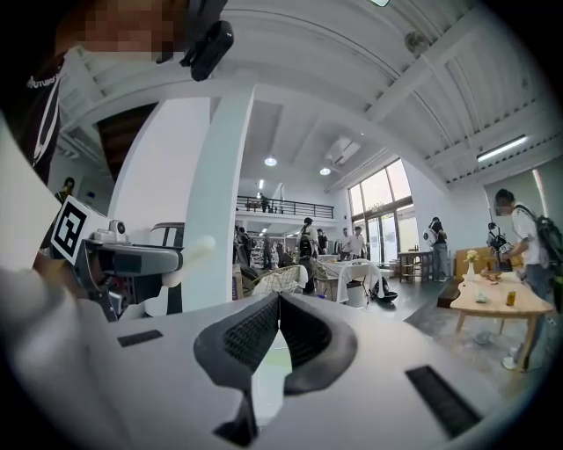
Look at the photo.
Question: With the surface at (382, 162) as zero, what's the depth of the surface at (252, 222)? Tell me briefly.
Answer: 2.40 m, approximately.

Question: What's the distance to the surface at (308, 128) from the camera position? Answer in a sentence.
Answer: I'd say 4.49 m.

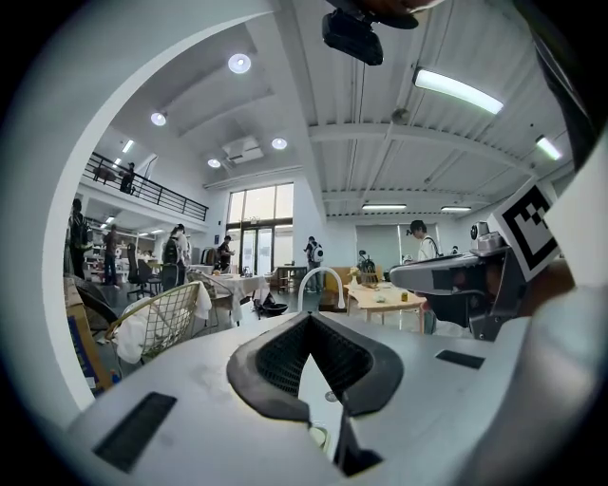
Question: With the surface at (405, 183) as zero, what's the depth of the surface at (261, 121)? Tell me briefly.
Answer: 1.05 m, approximately.

Question: What's the distance to the surface at (264, 192) from the camera position? Answer in a sentence.
Answer: I'd say 5.99 m.

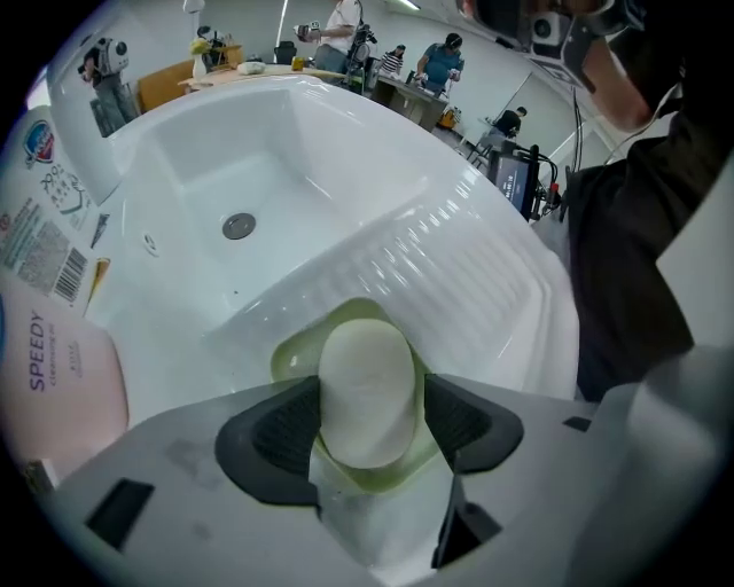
Question: With the surface at (449, 165) as zero, what's the depth of the surface at (389, 195)? Tell me briefly.
Answer: 0.05 m, approximately.

Question: What's the distance to the surface at (398, 428) from the camera position? Answer in a sentence.
Answer: I'd say 0.08 m.

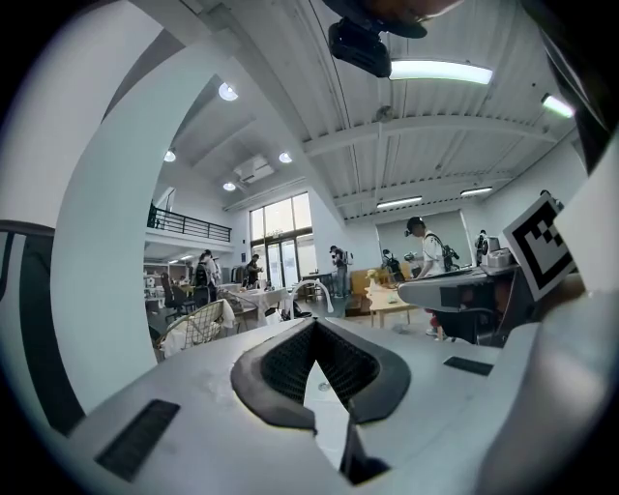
Question: What's the distance to the surface at (424, 142) from the camera position? Answer in a sentence.
Answer: I'd say 1.68 m.

